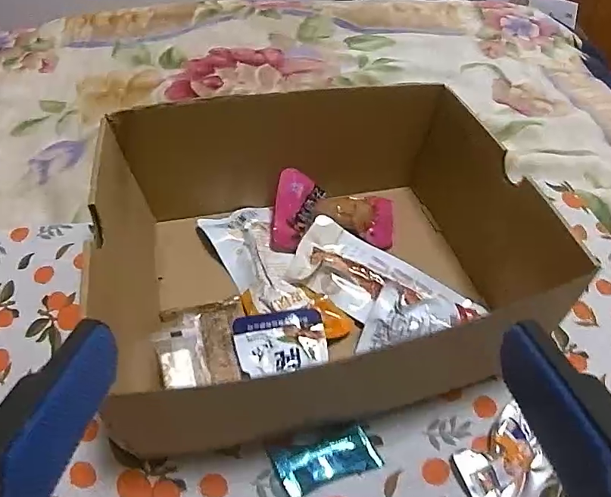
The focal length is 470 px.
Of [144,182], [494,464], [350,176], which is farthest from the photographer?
[350,176]

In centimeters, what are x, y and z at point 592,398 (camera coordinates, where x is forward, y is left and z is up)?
(7.8, -5.7, -3.2)

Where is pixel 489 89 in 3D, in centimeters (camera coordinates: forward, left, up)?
(71.7, -31.6, 26.4)

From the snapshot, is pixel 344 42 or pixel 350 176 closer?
pixel 350 176

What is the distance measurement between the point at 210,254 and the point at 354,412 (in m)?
0.20

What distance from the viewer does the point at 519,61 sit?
0.81 meters

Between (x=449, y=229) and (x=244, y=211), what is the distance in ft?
0.65

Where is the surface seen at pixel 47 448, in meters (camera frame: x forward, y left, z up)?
(0.076, 0.050, -0.041)

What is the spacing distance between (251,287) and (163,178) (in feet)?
0.41

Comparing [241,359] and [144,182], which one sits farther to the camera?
[144,182]

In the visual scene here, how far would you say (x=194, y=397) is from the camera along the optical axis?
211 mm

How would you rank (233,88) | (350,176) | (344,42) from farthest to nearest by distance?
(344,42)
(233,88)
(350,176)

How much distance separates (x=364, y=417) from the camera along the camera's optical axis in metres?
0.32

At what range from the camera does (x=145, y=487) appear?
0.27 metres

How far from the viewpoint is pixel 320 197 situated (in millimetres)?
440

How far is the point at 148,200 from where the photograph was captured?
41.1 centimetres

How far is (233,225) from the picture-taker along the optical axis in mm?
422

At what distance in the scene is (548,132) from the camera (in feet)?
2.07

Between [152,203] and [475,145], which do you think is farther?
[152,203]

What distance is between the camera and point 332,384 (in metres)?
0.24

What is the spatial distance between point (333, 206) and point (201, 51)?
49.0cm

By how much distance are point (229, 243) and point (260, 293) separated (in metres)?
0.06

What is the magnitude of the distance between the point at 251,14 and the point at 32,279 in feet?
2.20
